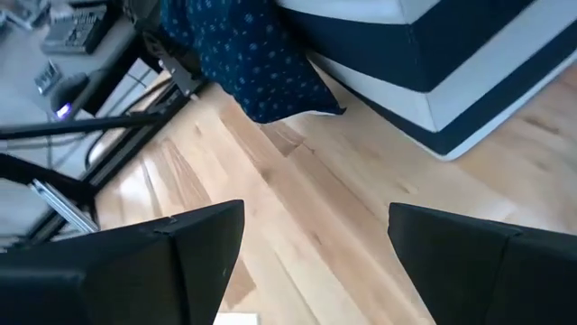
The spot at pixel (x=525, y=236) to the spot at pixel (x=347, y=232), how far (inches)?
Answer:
11.1 inches
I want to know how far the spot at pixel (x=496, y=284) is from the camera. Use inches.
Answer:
2.5 inches
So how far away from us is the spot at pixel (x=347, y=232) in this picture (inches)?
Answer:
13.2 inches
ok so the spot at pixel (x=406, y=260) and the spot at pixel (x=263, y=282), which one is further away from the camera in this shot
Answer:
the spot at pixel (x=263, y=282)
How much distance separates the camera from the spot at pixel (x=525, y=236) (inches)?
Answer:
2.4 inches
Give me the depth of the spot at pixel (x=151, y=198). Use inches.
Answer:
21.0 inches
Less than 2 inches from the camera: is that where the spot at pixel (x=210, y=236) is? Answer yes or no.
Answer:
no
